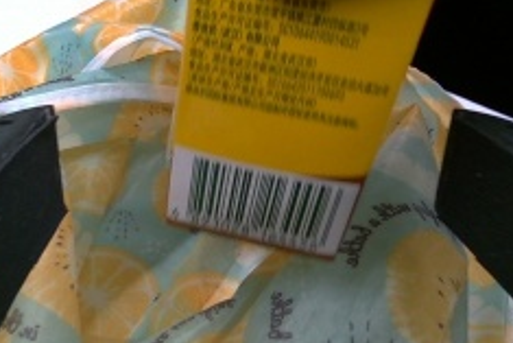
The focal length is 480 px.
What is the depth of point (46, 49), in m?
0.196
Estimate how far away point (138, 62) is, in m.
0.178
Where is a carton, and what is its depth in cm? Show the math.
Position in the image: (297, 77)
Edge pixels: (187, 37), (389, 113)
Size in the image = √((389 - 187)² + (113 - 37)²) = 216 px
Real size ≈ 3.9 cm
Depth = focal length × real size / size in the image = 480 × 3.9 / 216 = 8.7 cm
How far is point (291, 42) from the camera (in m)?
0.081
